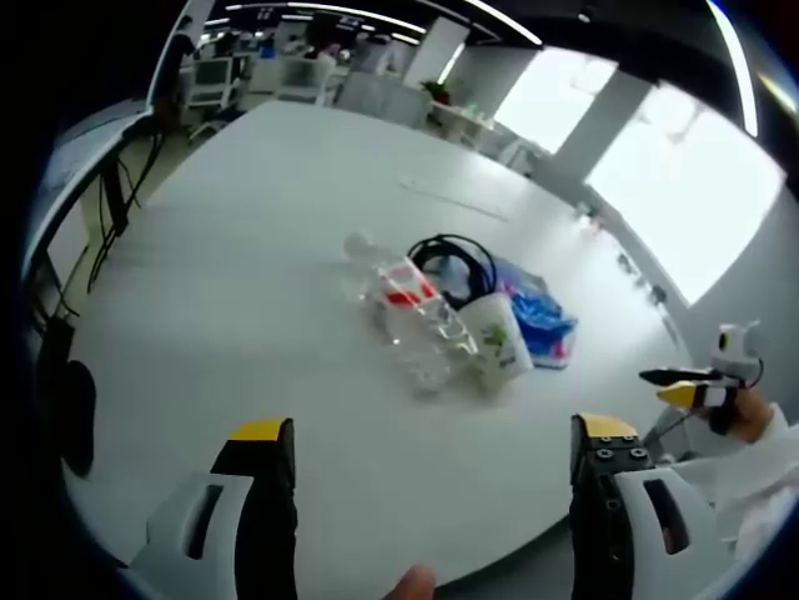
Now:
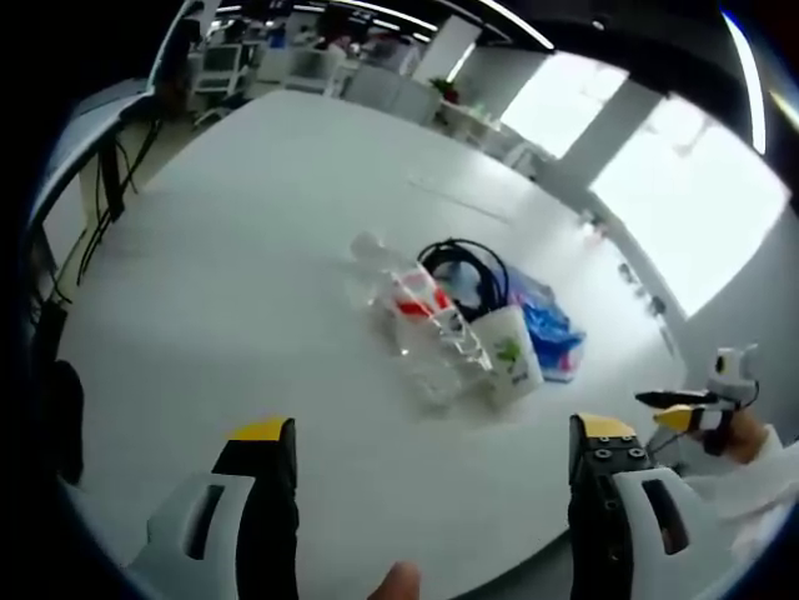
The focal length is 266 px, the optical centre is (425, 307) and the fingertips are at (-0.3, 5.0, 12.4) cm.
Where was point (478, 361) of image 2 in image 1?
[464, 346]
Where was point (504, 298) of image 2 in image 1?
[493, 287]
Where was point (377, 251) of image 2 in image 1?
[367, 249]
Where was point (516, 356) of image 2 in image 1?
[502, 341]
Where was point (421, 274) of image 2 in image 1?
[408, 267]
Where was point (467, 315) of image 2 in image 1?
[455, 304]
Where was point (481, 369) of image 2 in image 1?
[467, 353]
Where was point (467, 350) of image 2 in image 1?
[452, 335]
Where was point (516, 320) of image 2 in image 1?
[502, 307]
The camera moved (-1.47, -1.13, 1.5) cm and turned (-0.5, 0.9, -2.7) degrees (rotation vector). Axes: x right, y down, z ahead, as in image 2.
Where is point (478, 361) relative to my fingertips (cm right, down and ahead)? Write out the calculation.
Match in image 1: (464, 346)
Lens distortion: small
Without the rotation = (464, 346) rotated by (0.5, -0.9, 2.7) degrees = (458, 345)
Parallax in x = 458 − 478 = -20 px
Pixels from centre = 458 − 425 = 33 px
Depth = (focal length × move right − pixels from centre × move ahead) ÷ parallax = (266 × (-1.47) − 33 × 1.5) ÷ (-20) = (-391.02 − 49.5) ÷ (-20) = -440.52 ÷ (-20) = 22.0 cm
Right of the camera ≈ 4.5 cm
Down from the camera ≈ 4.6 cm
From the fingertips = (right, down, depth) − fingertips = (4.5, 4.6, 22.0) − (-0.3, 5.0, 12.4) = (4.8, -0.4, 9.6) cm
Would closing now pinch that exact spot? no
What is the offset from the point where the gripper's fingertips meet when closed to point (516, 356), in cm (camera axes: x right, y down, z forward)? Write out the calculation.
Match in image 1: (502, 341)
Lens distortion: too large to triangulate
Estimated depth ≈ 22.4 cm
Right of the camera ≈ 8.0 cm
Down from the camera ≈ 4.4 cm
From the fingertips = (right, down, depth) − fingertips = (8.0, 4.4, 22.4) − (-0.3, 5.0, 12.4) = (8.3, -0.6, 10.0) cm
Would closing now pinch that exact spot? no
